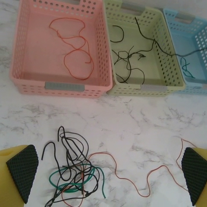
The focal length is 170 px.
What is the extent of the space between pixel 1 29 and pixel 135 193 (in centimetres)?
53.2

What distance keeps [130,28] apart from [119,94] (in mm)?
272

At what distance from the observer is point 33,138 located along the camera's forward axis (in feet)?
1.213

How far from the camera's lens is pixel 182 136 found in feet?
1.598

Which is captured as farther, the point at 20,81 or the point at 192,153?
the point at 20,81

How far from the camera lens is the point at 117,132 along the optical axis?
0.432 meters

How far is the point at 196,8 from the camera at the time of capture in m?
0.615

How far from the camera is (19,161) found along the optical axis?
0.080m

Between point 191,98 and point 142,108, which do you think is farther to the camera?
point 191,98

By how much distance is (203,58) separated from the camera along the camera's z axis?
0.622 meters

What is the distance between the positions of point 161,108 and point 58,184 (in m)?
0.344

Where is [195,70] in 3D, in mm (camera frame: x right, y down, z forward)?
(338, -122, 607)

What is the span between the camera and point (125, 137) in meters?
0.433

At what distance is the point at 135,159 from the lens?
419 mm

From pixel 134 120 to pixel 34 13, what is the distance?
16.47 inches

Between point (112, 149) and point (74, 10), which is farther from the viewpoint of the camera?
point (74, 10)

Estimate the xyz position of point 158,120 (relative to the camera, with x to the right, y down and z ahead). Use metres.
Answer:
(0.159, 0.049, 0.482)
